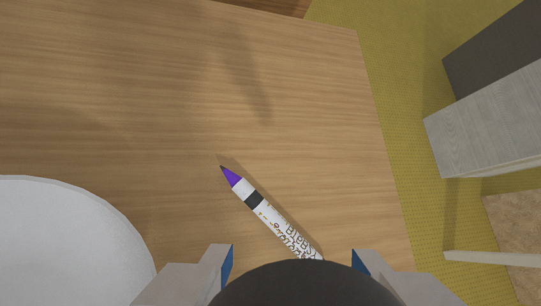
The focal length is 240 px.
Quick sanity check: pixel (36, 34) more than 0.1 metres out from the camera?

Yes

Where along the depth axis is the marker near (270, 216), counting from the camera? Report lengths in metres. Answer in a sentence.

The depth of the marker near (270, 216) is 0.210 metres.

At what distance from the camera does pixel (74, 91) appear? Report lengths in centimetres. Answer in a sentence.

The distance between the lens and pixel (74, 91) is 21.0 centimetres.

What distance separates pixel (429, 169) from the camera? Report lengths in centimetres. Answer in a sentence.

The range from the camera to pixel (429, 169) is 133.5 centimetres.

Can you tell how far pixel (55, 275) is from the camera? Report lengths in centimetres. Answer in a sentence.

Pixel (55, 275) sits 16.4 centimetres from the camera.

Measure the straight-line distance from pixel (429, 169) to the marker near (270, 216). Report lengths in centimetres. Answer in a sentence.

The direct distance between pixel (429, 169) and the marker near (270, 216) works out to 143.7 centimetres.

